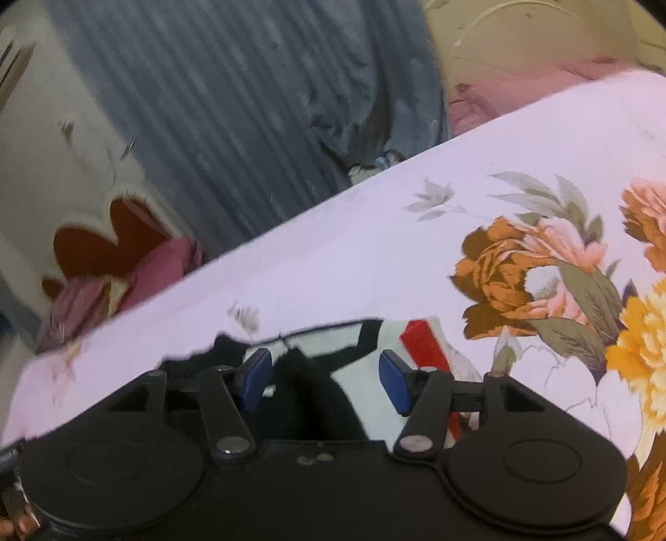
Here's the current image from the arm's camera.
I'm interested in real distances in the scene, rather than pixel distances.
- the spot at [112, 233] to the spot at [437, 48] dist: 1923 mm.
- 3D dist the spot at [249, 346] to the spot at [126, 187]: 1569 mm.
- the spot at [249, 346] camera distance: 270 mm.
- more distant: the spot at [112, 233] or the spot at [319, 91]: The spot at [112, 233].
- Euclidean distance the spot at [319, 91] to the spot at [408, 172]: 1005 mm.
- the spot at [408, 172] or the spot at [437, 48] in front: The spot at [408, 172].
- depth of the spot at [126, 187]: 1338 mm.
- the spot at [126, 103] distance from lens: 1024 mm.
